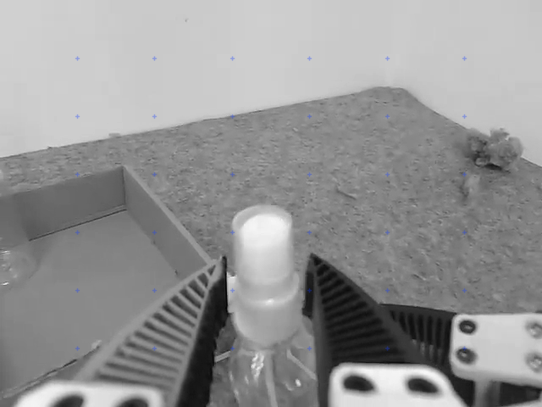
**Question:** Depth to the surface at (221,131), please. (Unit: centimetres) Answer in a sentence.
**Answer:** The picture puts the surface at (221,131) at a depth of 59.2 cm.

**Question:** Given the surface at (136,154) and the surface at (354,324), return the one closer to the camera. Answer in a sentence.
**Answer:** In the comparison between the surface at (136,154) and the surface at (354,324), the closer to the camera is the surface at (354,324).

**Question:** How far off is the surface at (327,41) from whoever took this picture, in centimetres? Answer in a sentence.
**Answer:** The surface at (327,41) is at a depth of 64.7 cm.

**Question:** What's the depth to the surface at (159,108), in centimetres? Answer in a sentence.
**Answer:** In this image, the depth of the surface at (159,108) is roughly 56.7 cm.

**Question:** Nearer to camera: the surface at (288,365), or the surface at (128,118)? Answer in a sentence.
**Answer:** In the depth comparison of the surface at (288,365) and the surface at (128,118), the closer one is the surface at (288,365).

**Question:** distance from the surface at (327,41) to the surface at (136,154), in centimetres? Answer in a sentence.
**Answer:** The surface at (136,154) lies at a distance from the surface at (327,41) of about 37.0 cm.

